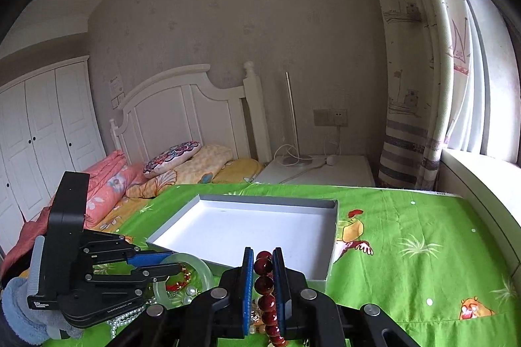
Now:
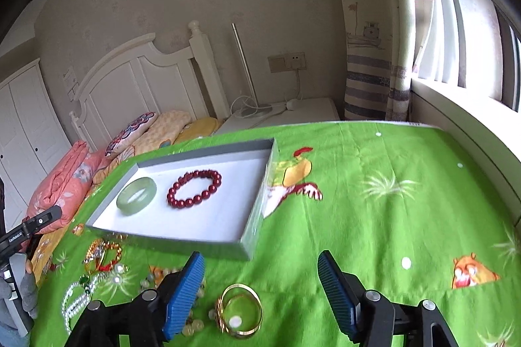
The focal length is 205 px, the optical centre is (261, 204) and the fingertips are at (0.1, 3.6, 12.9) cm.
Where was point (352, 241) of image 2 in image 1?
[395, 285]
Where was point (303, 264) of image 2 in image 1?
[362, 300]
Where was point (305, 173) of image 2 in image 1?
[359, 232]
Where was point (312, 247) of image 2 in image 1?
[367, 288]
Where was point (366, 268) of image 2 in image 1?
[404, 304]
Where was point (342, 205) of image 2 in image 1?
[387, 259]
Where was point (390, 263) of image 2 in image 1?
[419, 301]
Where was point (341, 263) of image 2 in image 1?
[388, 300]
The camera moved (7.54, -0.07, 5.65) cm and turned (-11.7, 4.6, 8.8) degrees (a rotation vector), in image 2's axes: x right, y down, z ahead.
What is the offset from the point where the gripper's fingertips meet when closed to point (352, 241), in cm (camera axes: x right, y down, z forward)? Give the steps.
Match in image 1: (395, 285)
Lens distortion: too large to triangulate
Estimated depth ~ 16.5 cm
Right of the camera ~ 8.0 cm
Down from the camera ~ 3.2 cm
Offset = (right, down, depth) - fingertips = (8.0, 3.2, 16.5) - (0.1, 3.6, 12.9) = (7.9, -0.4, 3.6) cm
Between the fingers? no
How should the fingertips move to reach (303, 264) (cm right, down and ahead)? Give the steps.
Match in image 1: (362, 300)
Lens distortion: too large to triangulate
Estimated depth ~ 16.2 cm
Right of the camera ~ 3.5 cm
Down from the camera ~ 5.0 cm
Offset = (right, down, depth) - fingertips = (3.5, 5.0, 16.2) - (0.1, 3.6, 12.9) = (3.4, 1.4, 3.3) cm
Between the fingers? no
